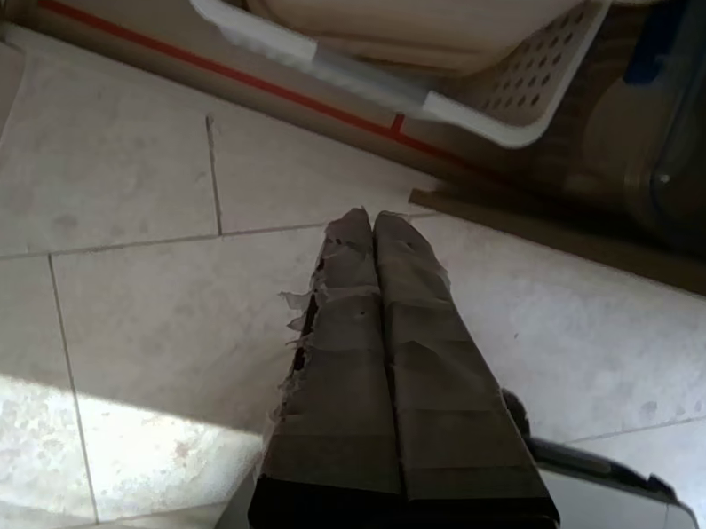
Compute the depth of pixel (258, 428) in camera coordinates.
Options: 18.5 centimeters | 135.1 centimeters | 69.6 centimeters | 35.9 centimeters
69.6 centimeters
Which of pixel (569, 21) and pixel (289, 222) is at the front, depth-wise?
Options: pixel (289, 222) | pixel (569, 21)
pixel (569, 21)
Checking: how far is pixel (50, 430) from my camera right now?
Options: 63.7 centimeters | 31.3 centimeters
63.7 centimeters
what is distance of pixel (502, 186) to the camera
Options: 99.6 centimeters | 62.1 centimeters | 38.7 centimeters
62.1 centimeters
